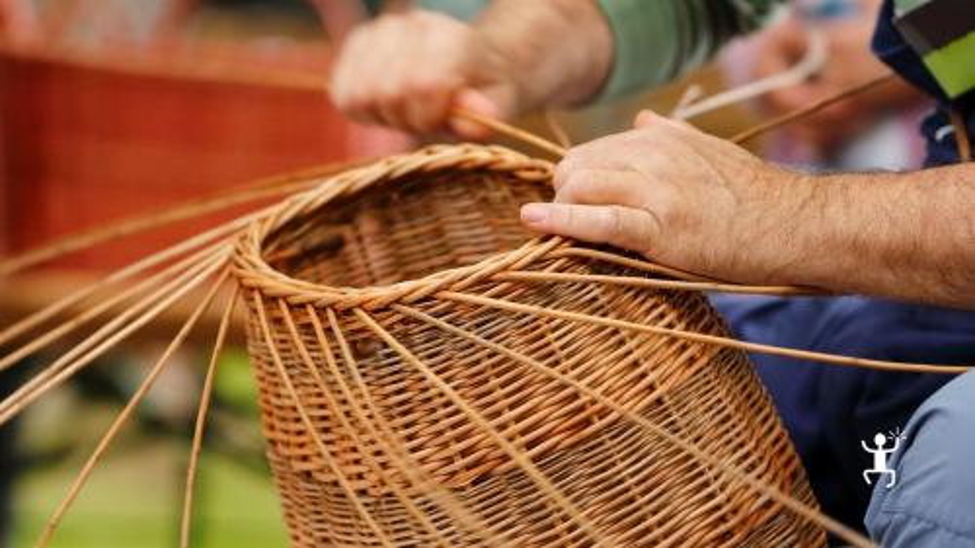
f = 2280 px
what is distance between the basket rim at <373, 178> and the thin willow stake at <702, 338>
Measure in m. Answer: 0.28
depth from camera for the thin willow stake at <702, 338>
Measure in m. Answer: 1.36
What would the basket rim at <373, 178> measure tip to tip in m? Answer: 0.21
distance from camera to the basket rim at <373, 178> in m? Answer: 1.52
